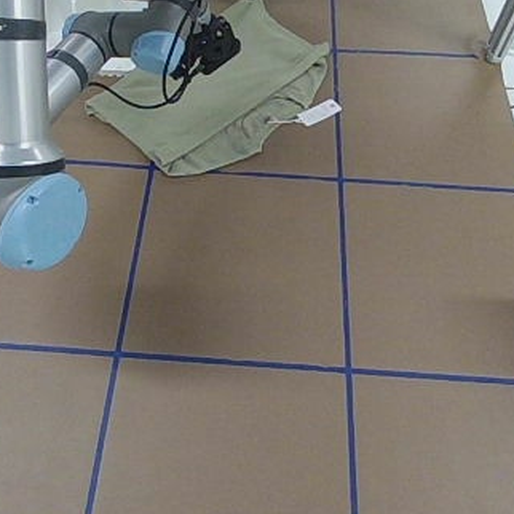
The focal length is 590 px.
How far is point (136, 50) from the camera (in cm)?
90.8
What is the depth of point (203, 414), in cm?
96.4
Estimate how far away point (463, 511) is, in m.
0.88
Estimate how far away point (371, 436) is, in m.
0.95
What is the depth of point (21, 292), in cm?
108.7
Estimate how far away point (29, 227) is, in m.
0.65
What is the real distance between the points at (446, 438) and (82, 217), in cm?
67.8
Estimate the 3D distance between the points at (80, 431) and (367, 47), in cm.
108.4
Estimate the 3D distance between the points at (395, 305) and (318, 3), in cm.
86.4
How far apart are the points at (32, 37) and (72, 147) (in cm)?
65.2
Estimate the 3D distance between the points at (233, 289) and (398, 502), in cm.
42.9
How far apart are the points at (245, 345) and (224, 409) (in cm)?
11.3
